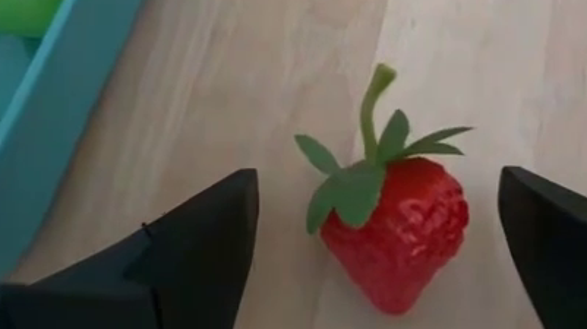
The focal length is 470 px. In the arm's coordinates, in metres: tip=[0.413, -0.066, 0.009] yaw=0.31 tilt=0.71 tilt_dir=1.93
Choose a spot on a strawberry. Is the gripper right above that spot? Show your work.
Strawberry: pixel (390, 208)
Spot straight below the gripper: (376, 186)
Error right in the picture ≈ 0.001 m
Error up in the picture ≈ -0.007 m
Picture right, in the arm's axes = (cos(yaw), sin(yaw)) = (cos(0.31), sin(0.31)) = (0.952, 0.305)
Picture up, in the arm's axes = (-sin(yaw), cos(yaw)) = (-0.305, 0.952)
Move = error right × picture right + error up × picture up = 0.001 × (0.952, 0.305) + (-0.007) × (-0.305, 0.952) = (0.003, -0.006) m
New position = tip + move = (0.413, -0.066) + (0.003, -0.006) = (0.416, -0.072) m
Length of the move = √(0.003² + (-0.006)²) = 0.007 m
Lined up (within 0.02 m)? 0.007 < 0.02, so yes
